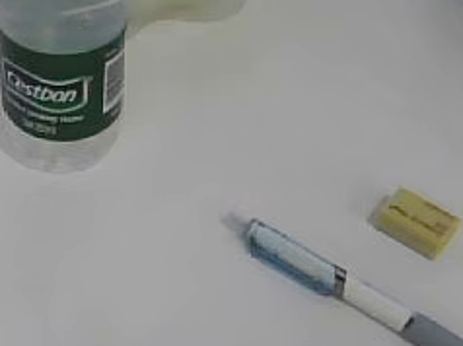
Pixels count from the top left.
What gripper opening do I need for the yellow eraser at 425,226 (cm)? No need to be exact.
Roughly 3 cm.
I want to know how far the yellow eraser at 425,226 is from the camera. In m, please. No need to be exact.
Looks like 0.44 m.
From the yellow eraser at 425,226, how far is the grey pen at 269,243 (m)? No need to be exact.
Best guess: 0.07 m.
